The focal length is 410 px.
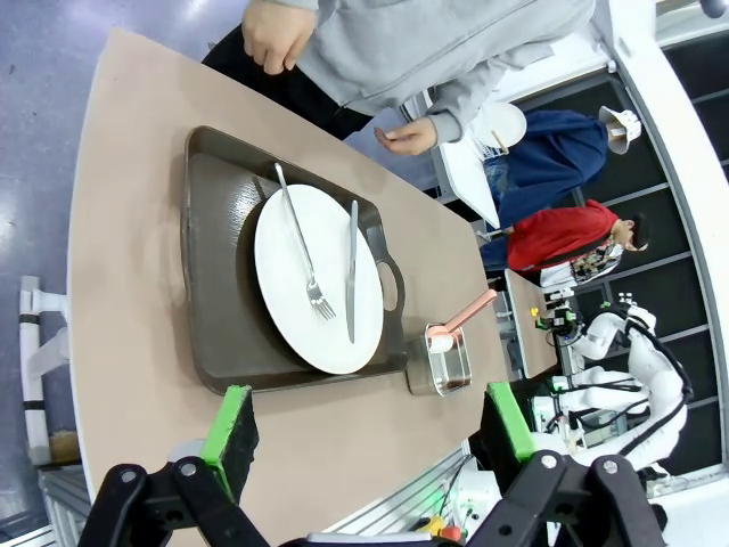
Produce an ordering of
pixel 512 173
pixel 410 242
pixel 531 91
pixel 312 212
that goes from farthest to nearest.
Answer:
1. pixel 531 91
2. pixel 512 173
3. pixel 410 242
4. pixel 312 212

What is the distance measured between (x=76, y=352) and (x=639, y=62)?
579.6cm

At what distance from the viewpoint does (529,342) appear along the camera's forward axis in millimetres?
2249

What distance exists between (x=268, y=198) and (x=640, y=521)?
50.3cm

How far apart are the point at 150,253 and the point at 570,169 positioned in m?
1.84

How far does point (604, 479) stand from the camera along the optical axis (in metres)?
0.08

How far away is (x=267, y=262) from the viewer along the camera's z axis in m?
0.46

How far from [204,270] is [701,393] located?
5.62 m

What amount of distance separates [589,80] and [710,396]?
4.32 metres

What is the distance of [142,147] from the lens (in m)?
0.37

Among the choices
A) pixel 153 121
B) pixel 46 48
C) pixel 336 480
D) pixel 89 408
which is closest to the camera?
pixel 89 408

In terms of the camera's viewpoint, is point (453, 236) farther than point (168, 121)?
Yes

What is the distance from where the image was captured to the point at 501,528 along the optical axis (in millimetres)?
76

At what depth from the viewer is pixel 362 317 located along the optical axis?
0.59 m

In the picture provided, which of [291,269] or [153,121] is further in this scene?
[291,269]

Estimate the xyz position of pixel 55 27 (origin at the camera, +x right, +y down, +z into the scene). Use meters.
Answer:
(-1.144, -0.934, 1.008)

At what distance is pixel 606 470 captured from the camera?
0.288 feet

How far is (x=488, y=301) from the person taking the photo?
27.31 inches

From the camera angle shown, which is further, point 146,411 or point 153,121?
point 153,121

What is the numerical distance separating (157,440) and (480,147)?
1.87 meters

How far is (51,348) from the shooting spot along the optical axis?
65.7cm

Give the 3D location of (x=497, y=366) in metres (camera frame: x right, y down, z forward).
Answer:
(0.387, 0.251, 1.140)

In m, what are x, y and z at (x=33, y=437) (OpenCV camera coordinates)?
(-0.834, 0.397, 0.750)
